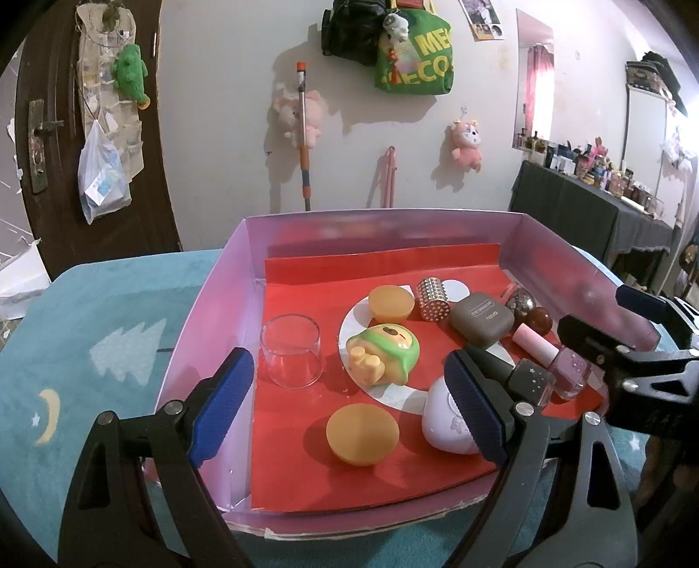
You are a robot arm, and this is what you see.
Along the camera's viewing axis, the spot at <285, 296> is 24.0 centimetres out.
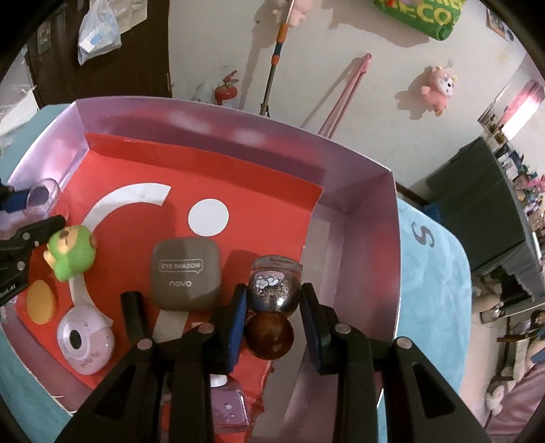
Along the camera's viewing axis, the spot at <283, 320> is 9.8 centimetres out.
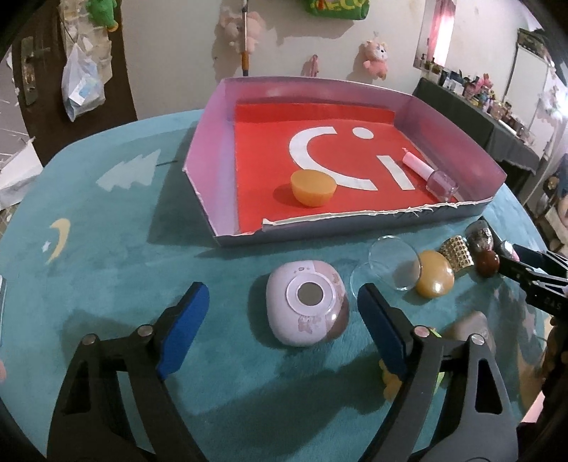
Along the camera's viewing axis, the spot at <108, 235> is 15.2 centimetres out.
